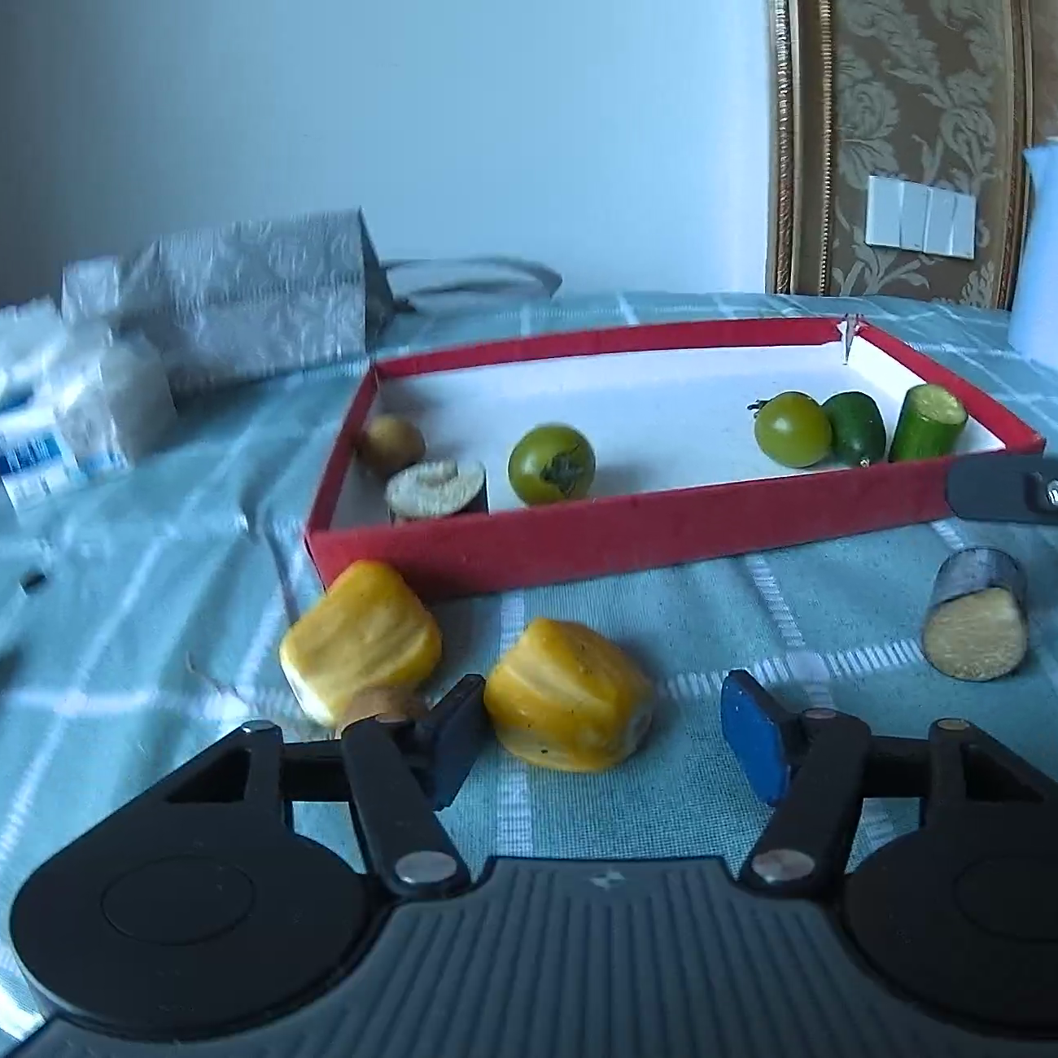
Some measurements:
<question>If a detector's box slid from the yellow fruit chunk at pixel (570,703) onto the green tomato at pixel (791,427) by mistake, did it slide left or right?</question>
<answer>Right.</answer>
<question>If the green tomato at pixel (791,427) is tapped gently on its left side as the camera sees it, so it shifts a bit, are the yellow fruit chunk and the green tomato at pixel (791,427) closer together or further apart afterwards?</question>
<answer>Further apart.</answer>
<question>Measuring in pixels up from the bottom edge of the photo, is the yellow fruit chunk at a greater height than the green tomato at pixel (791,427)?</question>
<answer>No.</answer>
